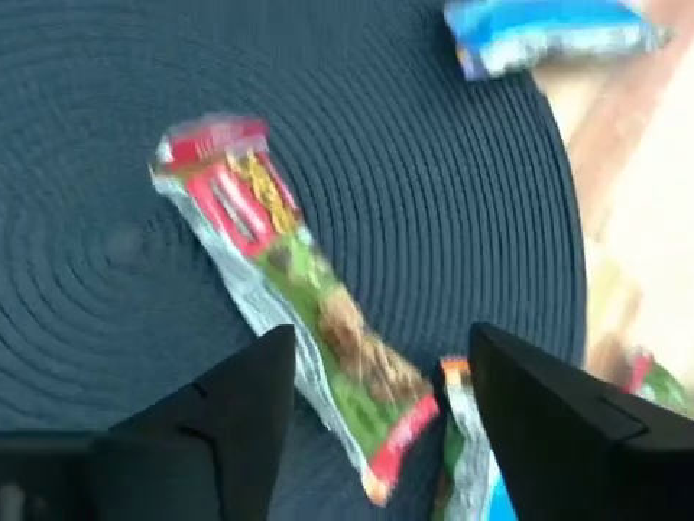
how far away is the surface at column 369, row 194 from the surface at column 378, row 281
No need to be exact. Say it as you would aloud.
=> Thirty-three millimetres
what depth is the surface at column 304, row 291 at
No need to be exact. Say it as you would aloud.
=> One hundred forty-two millimetres
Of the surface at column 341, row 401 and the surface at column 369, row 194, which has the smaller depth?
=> The surface at column 341, row 401
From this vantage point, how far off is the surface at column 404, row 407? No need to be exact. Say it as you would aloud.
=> One hundred fifty-one millimetres
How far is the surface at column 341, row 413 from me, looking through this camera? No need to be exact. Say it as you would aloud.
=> One hundred forty-two millimetres
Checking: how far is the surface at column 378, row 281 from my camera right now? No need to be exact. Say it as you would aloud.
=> One hundred seventy-six millimetres
